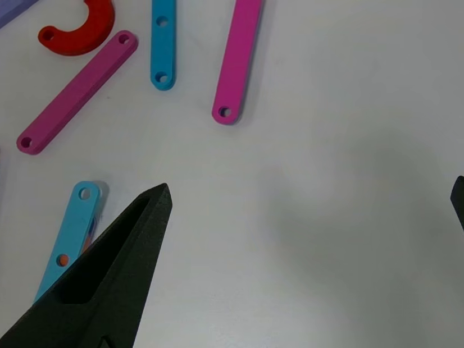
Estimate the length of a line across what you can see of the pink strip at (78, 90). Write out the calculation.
Physical size ≈ 12.7 cm
Endpoints: (22, 151), (132, 34)
Size in pixels = √((132 − 22)² + (151 − 34)²) = 161 px
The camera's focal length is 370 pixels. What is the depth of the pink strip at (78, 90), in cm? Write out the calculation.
Depth = focal length × physical size ÷ size in pixels = 370 × 12.7 ÷ 161 = 29.2 cm
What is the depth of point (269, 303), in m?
0.257
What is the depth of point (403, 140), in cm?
27.6
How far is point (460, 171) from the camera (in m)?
0.269
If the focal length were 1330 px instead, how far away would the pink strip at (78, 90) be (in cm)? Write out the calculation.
Depth = focal length × physical size ÷ size in pixels = 1330 × 12.7 ÷ 161 = 104.9 cm
